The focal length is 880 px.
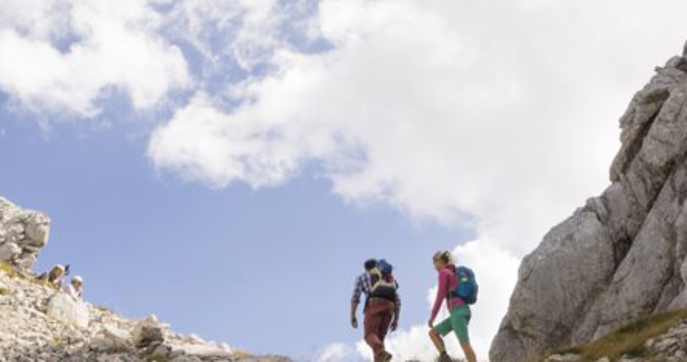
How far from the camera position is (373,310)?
3072cm

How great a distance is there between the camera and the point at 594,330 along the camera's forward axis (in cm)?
3750

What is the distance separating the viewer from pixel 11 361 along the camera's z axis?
2696cm

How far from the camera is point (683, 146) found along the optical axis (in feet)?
133

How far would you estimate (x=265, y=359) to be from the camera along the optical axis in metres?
31.2

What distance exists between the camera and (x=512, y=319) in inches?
1606

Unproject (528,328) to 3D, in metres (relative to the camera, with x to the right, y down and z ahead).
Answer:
(8.21, 6.54, 40.04)

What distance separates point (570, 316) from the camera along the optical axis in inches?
1554

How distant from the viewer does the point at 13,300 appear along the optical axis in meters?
37.6

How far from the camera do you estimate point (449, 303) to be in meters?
28.8
